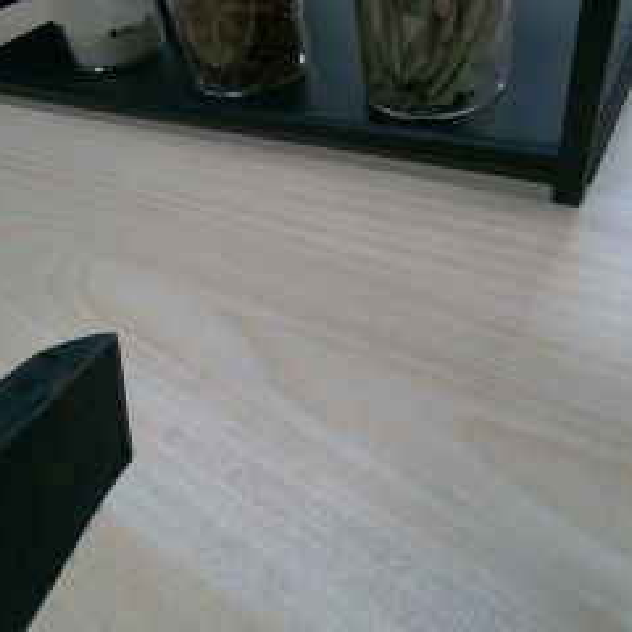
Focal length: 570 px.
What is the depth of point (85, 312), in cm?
20.1
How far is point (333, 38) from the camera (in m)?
0.325
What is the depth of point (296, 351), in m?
0.176
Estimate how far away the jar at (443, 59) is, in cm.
24.0
